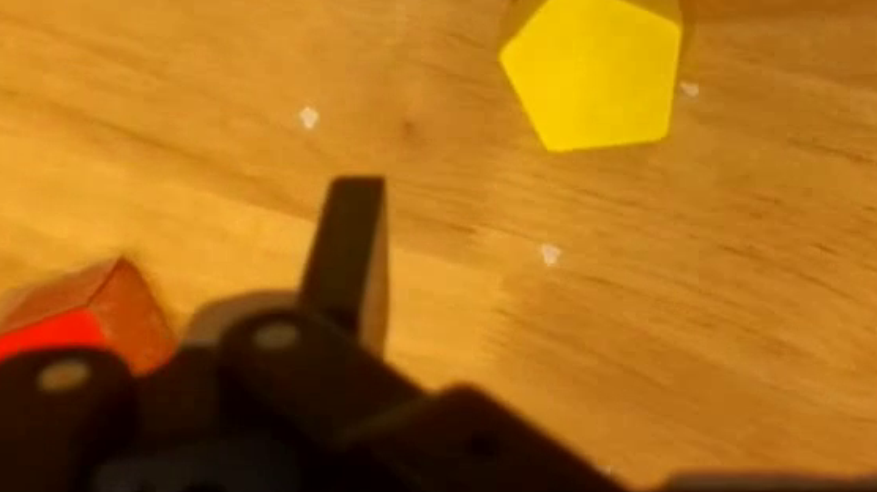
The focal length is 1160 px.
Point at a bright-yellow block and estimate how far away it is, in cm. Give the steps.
Location: (592, 27)
Edges: (503, 39), (677, 60)
Size in the image = sqrt((677 - 503)^2 + (60 - 39)^2) = 175 px
Actual size: about 3.6 cm
Distance from the camera = focal length * actual size / size in the image = 1160 * 3.6 / 175 = 23.9 cm
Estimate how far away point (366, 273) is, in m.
0.128
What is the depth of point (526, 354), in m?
0.311
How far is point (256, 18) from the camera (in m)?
0.285
